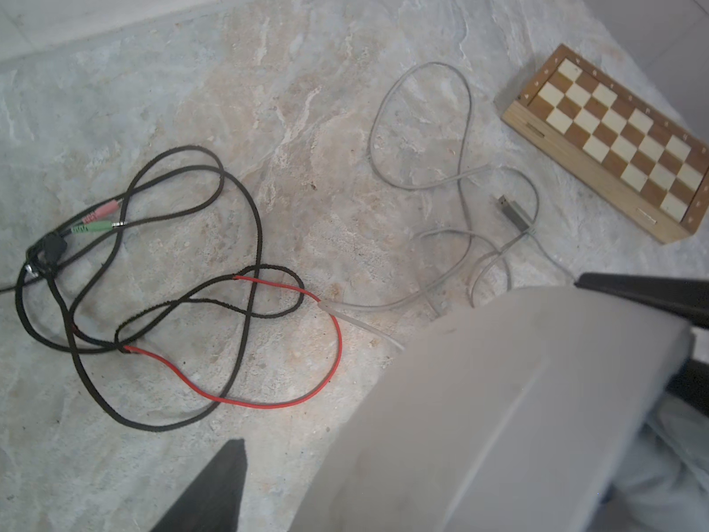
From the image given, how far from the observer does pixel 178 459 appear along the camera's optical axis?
23.8cm

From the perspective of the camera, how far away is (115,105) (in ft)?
1.078

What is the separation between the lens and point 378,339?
0.984 ft

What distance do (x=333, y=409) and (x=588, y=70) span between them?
49.8 cm

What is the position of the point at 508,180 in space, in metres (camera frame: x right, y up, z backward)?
(0.185, 0.096, -0.387)

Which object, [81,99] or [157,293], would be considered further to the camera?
[81,99]

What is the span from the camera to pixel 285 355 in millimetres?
279

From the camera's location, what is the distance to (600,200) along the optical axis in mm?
401

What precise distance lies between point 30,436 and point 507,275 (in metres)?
0.480

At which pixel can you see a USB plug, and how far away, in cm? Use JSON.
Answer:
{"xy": [515, 211], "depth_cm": 35.9}

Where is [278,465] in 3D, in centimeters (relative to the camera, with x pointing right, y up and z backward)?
(-6.8, -16.6, -25.1)

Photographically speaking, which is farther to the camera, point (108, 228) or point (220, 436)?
point (108, 228)

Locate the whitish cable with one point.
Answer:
[460, 185]

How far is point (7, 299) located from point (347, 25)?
491mm

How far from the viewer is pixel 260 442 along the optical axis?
253mm

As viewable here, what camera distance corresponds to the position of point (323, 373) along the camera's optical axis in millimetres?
280

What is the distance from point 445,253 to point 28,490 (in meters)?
0.432

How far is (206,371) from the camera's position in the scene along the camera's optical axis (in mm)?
263

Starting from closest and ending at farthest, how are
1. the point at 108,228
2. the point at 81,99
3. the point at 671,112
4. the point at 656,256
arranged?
the point at 108,228 < the point at 81,99 < the point at 656,256 < the point at 671,112
